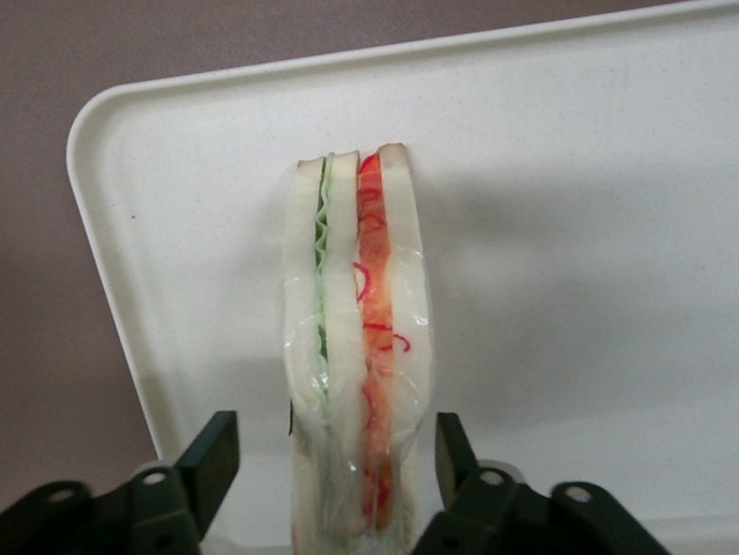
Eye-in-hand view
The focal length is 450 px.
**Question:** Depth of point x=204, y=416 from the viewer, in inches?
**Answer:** About 9.2 in from the camera.

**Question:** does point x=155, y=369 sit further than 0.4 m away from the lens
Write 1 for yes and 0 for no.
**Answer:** 0

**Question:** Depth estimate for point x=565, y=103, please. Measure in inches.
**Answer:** Approximately 7.2 in.

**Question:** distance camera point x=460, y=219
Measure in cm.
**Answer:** Approximately 19.9 cm.

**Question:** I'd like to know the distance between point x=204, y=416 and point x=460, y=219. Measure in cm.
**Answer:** I get 16.4 cm.

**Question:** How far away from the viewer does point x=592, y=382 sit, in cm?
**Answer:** It's roughly 22.1 cm from the lens.

